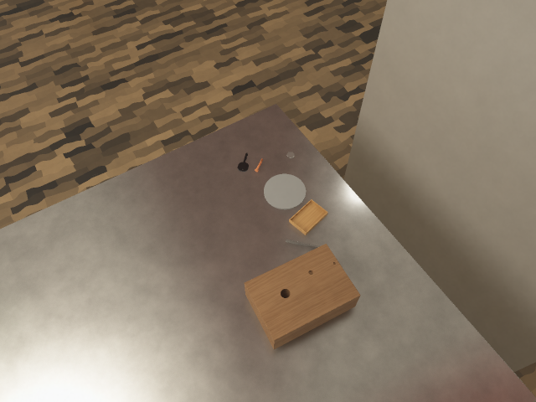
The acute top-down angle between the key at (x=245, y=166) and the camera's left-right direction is 78°.
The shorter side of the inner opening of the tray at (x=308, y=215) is 4.5 cm.
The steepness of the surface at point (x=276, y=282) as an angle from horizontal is 0°.
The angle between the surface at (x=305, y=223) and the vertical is 89°.
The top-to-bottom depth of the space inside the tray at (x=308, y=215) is 0.8 cm.
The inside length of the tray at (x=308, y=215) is 6.9 cm.
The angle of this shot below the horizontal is 57°.
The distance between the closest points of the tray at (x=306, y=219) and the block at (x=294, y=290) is 6.0 cm.
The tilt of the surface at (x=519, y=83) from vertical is 0°.
